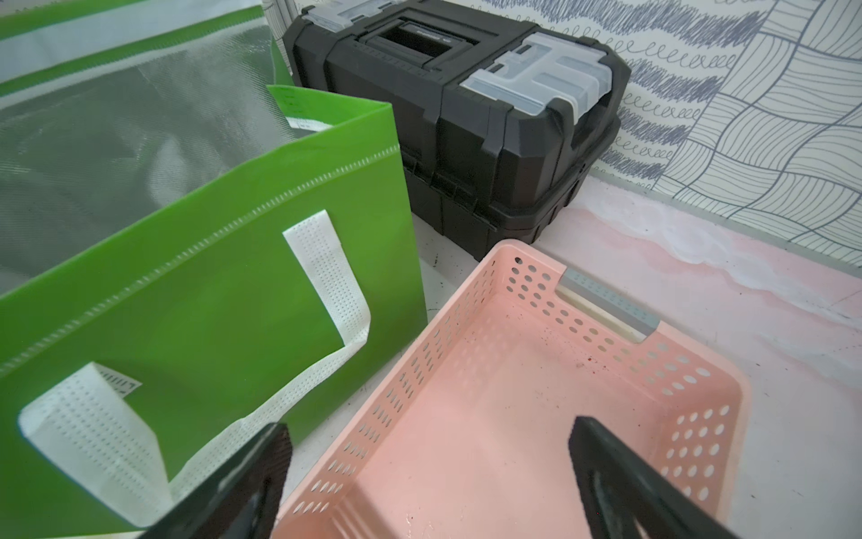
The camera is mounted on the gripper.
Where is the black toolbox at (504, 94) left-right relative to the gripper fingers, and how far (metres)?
Right by 0.064 metres.
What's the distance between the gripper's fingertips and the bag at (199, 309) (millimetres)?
122 millimetres.
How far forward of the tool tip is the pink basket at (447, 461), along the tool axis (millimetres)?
107 millimetres.
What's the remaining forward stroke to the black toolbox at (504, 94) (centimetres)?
23.2 centimetres.
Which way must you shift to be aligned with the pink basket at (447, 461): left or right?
Right.
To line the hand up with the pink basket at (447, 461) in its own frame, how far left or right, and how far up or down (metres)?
Right by 0.017 metres, down by 0.183 metres.
